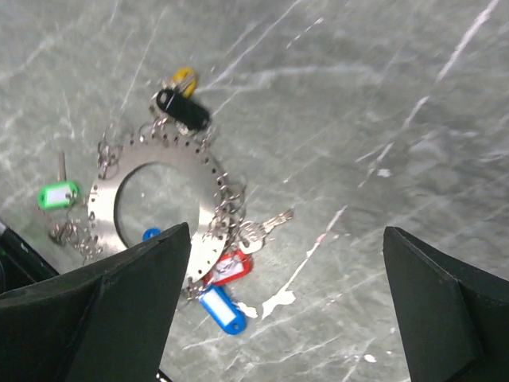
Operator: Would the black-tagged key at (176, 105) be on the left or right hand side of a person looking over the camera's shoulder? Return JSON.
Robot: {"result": "left"}
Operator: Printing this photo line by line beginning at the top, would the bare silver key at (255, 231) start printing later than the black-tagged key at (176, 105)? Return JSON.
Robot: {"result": "yes"}
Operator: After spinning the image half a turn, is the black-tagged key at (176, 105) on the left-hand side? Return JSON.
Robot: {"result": "no"}
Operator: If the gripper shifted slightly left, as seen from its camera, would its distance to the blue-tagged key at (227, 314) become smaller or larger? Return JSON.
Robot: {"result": "smaller"}
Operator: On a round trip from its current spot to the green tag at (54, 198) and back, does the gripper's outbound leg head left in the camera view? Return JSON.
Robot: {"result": "yes"}
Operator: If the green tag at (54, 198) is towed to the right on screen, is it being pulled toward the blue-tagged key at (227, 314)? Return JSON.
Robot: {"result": "yes"}
